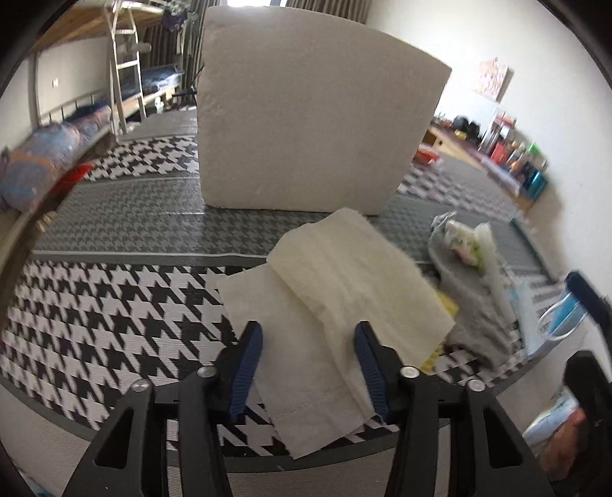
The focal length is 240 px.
**Question:** Camera-to-bench at <114, 313> range in centimeters?
**Answer:** 11.2 cm

**Question:** Camera-to-surface at <158, 257> range in centimeters?
**Answer:** 14.6 cm

**Question:** Camera-to-surface at <443, 389> range in centimeters?
**Answer:** 6.6 cm

